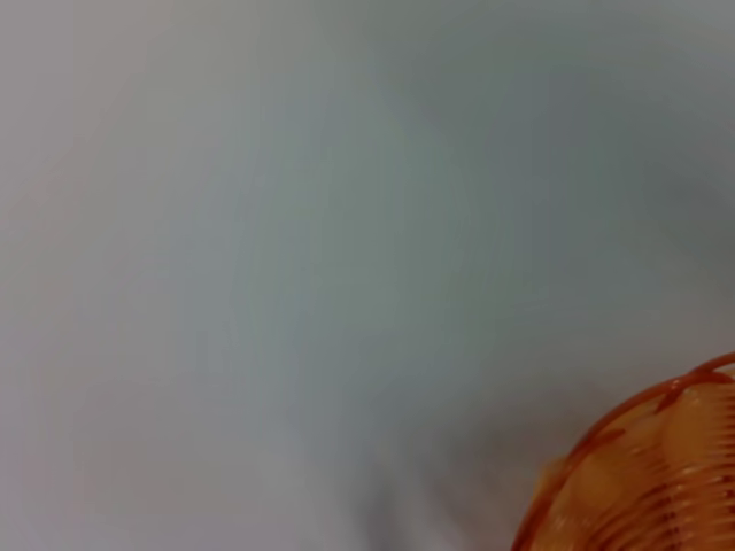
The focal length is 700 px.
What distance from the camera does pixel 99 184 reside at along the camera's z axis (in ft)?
0.81

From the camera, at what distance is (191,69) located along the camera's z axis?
261 mm

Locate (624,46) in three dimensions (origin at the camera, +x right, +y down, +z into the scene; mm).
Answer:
(101, -89, 271)

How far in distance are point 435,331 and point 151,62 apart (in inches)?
5.68

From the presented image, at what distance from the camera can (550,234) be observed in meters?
0.25

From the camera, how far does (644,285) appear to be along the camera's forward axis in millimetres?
243

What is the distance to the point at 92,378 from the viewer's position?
0.745 ft

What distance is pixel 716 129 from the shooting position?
26.2 centimetres

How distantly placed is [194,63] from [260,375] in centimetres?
12.0

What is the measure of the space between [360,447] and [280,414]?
2.7cm

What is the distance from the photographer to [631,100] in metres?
0.27

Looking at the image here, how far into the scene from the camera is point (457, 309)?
0.24 m

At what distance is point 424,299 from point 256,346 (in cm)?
5.9

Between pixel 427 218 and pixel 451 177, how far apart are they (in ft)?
0.06

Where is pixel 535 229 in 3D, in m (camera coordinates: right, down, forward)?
(0.062, -0.018, 0.248)

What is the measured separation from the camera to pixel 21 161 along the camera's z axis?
0.25 metres

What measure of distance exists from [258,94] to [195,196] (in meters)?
0.05

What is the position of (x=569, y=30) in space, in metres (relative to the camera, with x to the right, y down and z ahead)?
(0.081, -0.096, 0.272)
